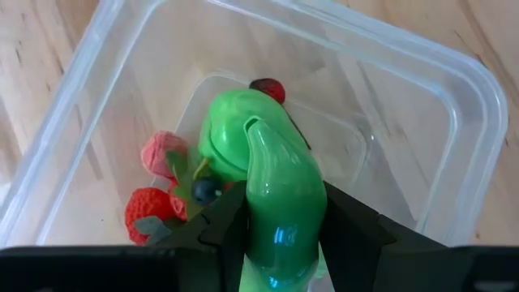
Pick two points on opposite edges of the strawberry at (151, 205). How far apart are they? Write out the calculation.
Actual size ≈ 2.7 cm
Opposite edges: (126, 228), (166, 194)
Size in pixels = sqrt((166 - 126)^2 + (228 - 194)^2) = 52 px
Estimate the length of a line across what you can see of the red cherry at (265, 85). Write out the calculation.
Actual size ≈ 1.9 cm
Opposite edges: (255, 80), (284, 95)
Size in pixels = sqrt((284 - 255)^2 + (95 - 80)^2) = 33 px
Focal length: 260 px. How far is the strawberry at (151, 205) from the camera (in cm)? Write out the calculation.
Distance from the camera = focal length * actual size / size in pixels = 260 * 2.7 / 52 = 13.5 cm
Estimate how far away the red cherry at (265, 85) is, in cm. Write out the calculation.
Distance from the camera = focal length * actual size / size in pixels = 260 * 1.9 / 33 = 15.0 cm
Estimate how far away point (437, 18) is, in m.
0.17
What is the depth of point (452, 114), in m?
0.17
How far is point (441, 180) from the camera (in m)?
0.17
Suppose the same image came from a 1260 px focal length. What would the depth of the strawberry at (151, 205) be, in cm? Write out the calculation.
Distance from the camera = focal length * actual size / size in pixels = 1260 * 2.7 / 52 = 65.4 cm
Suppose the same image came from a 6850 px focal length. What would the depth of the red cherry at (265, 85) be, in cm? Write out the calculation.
Distance from the camera = focal length * actual size / size in pixels = 6850 * 1.9 / 33 = 394.4 cm
